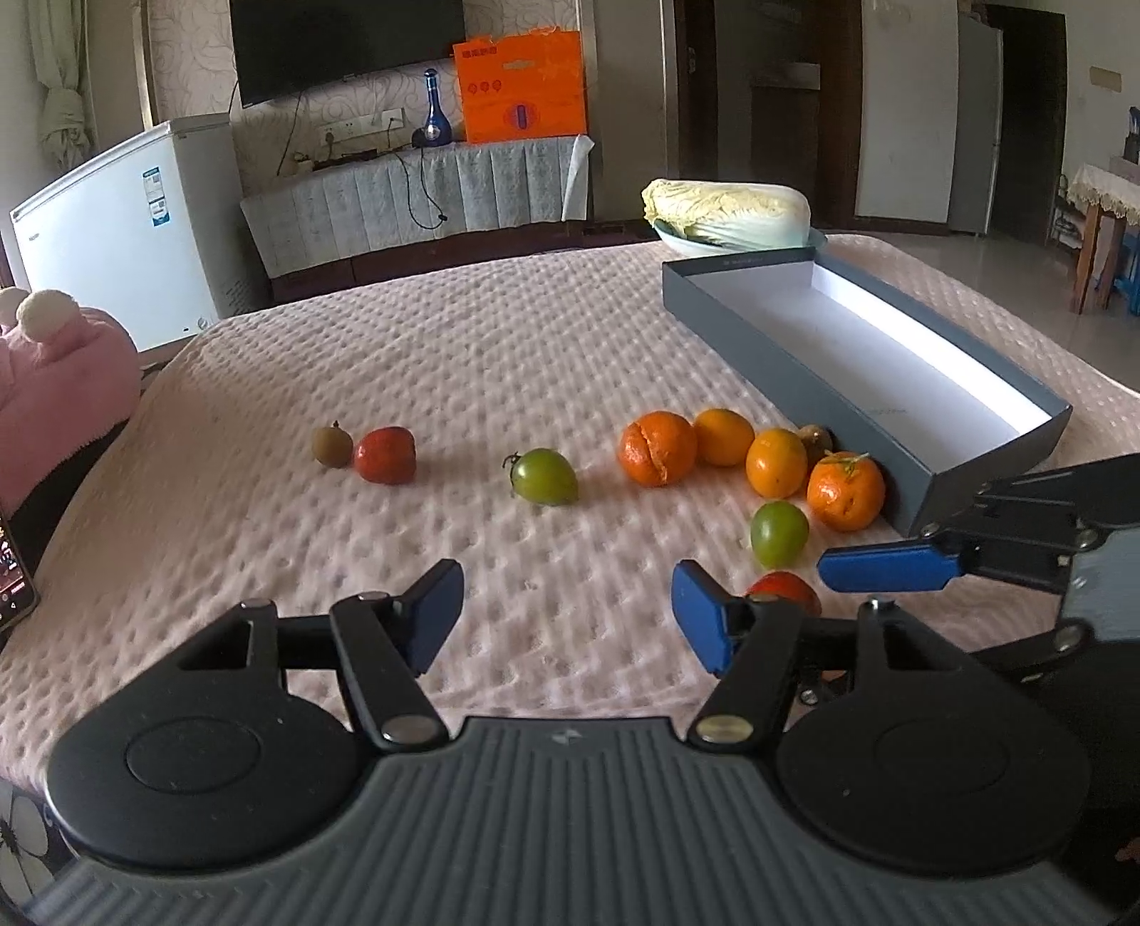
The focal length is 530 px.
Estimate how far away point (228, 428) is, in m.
0.35
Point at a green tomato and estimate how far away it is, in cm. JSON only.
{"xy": [781, 528], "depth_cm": 21.8}
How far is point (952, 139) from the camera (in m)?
2.03
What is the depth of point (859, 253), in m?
0.58
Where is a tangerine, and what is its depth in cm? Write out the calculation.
Location: (659, 445)
Opposite edges: (624, 470), (693, 428)
Apparent size = √((693 - 624)² + (470 - 428)²) = 81 px
Physical size ≈ 4.1 cm
Distance = focal length · physical size / apparent size = 530 · 4.1 / 81 = 26.8 cm
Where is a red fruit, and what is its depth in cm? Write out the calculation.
Location: (385, 454)
Opposite edges: (384, 428), (384, 484)
Apparent size = 484 - 428 = 56 px
Physical size ≈ 3.0 cm
Distance = focal length · physical size / apparent size = 530 · 3.0 / 56 = 28.4 cm
